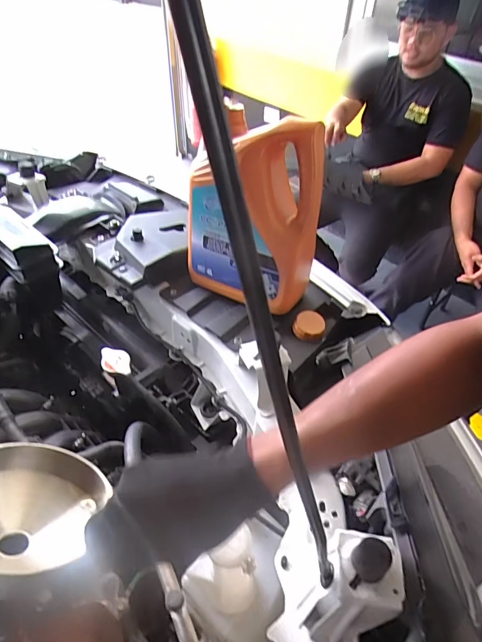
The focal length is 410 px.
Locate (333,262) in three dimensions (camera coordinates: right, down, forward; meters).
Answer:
(0.468, -0.294, 2.086)

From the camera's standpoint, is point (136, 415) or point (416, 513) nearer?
point (416, 513)

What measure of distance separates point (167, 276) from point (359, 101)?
4.095 feet

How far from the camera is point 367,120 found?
1684 millimetres

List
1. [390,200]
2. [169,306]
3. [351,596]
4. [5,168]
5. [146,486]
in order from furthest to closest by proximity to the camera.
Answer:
[390,200] > [5,168] > [169,306] > [351,596] > [146,486]

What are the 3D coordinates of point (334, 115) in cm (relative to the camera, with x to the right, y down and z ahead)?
(32.2, -70.8, 142.9)

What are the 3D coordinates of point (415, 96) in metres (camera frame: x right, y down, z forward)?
(0.604, -0.776, 1.431)

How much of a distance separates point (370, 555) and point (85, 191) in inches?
35.51

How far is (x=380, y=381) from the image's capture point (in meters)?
0.355

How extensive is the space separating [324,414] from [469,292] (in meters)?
1.879

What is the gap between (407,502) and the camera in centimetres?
42.5

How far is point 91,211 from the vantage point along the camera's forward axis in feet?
2.862

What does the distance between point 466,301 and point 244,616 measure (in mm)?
1854

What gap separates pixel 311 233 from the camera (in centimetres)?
63.9

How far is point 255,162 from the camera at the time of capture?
1.885 feet

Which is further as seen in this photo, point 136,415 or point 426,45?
point 426,45

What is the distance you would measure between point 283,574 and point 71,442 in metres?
0.394

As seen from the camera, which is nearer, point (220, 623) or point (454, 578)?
point (454, 578)

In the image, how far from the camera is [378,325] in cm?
67.0

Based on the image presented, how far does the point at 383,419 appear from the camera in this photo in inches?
13.89

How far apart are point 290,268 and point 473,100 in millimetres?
1301

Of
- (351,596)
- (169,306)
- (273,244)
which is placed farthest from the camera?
(169,306)

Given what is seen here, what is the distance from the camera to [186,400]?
2.353 feet
